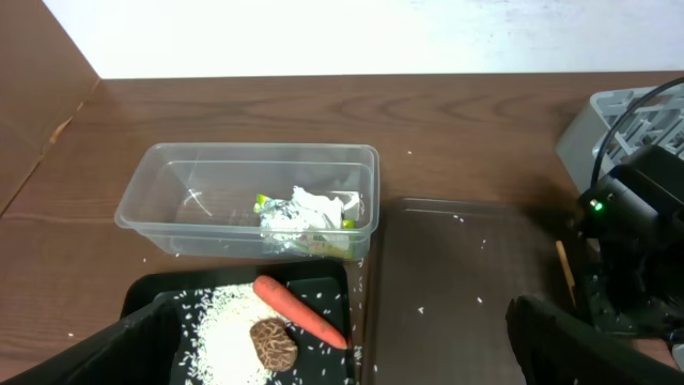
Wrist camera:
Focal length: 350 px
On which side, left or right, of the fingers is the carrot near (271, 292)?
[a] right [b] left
b

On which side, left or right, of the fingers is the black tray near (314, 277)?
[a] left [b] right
a

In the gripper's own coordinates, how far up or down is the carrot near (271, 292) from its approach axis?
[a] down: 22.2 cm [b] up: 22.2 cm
a

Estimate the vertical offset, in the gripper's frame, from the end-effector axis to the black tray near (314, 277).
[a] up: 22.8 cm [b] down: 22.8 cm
b

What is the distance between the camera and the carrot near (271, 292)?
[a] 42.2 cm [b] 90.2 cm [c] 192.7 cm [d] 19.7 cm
a

